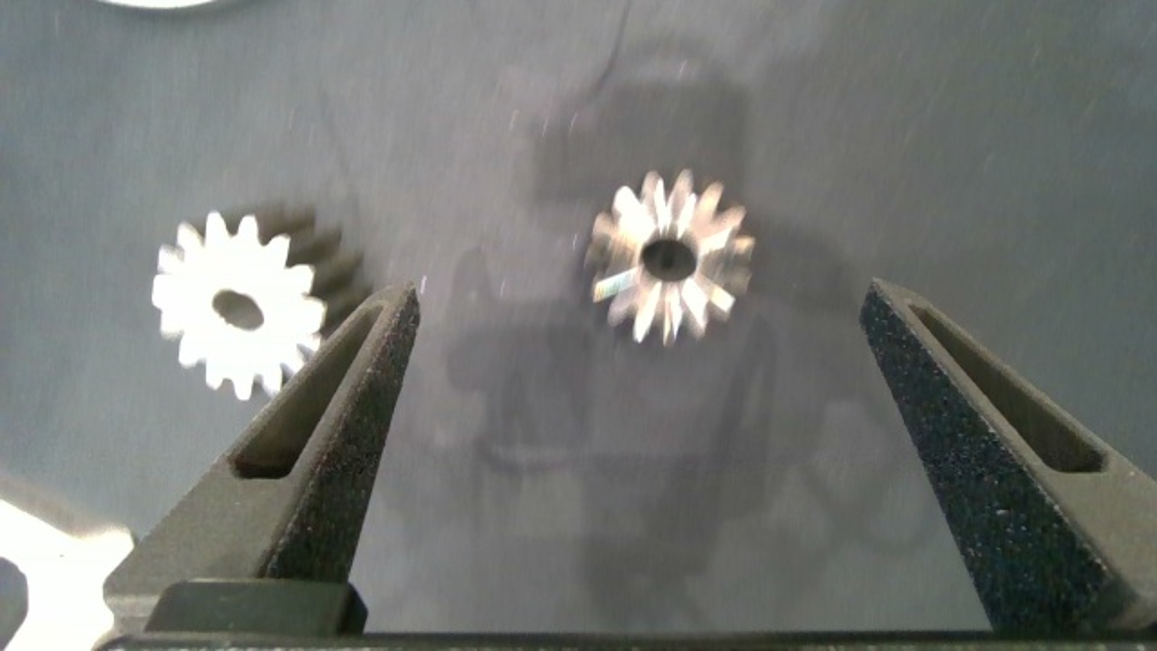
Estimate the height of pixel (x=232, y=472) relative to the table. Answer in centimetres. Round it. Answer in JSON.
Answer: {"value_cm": 11}
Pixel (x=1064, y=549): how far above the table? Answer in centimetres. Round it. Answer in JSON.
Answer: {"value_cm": 11}
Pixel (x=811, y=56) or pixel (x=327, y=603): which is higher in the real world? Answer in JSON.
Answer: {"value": "pixel (x=327, y=603)"}
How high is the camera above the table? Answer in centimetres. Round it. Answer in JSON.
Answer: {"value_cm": 17}
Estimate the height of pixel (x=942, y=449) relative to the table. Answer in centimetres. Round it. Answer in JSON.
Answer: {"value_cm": 8}
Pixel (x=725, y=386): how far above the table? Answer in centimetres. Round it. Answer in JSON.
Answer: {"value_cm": 0}
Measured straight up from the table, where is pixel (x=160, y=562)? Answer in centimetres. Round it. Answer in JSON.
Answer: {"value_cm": 12}
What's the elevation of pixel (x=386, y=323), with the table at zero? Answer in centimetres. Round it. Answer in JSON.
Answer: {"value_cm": 8}
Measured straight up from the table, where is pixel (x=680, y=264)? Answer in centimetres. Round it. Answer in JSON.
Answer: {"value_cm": 2}
